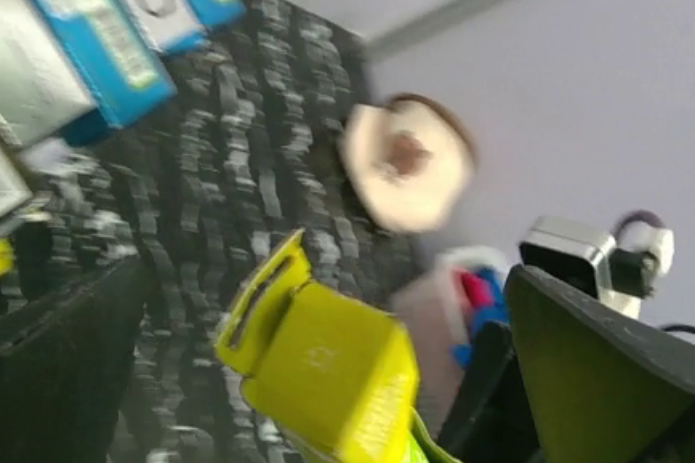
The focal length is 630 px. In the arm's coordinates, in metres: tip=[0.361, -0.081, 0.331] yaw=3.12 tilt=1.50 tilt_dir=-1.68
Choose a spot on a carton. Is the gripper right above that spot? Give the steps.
Carton: pixel (306, 343)
Where the gripper would land: (264, 298)
Error right in the picture ≈ 0.013 m
Error up in the picture ≈ -0.009 m
Picture right, in the arm's axes = (cos(yaw), sin(yaw)) = (cos(3.12), sin(3.12)) = (-1.000, 0.022)
Picture up, in the arm's axes = (-sin(yaw), cos(yaw)) = (-0.022, -1.000)
Move = error right × picture right + error up × picture up = 0.013 × (-1.000, 0.022) + (-0.009) × (-0.022, -1.000) = (-0.013, 0.009) m
Goal = tip + move = (0.361, -0.081) + (-0.013, 0.009) = (0.348, -0.072) m
Distance to move = √((-0.013)² + 0.009²) = 0.016 m
Lined up (within 0.02 m)? 0.016 < 0.02, so yes
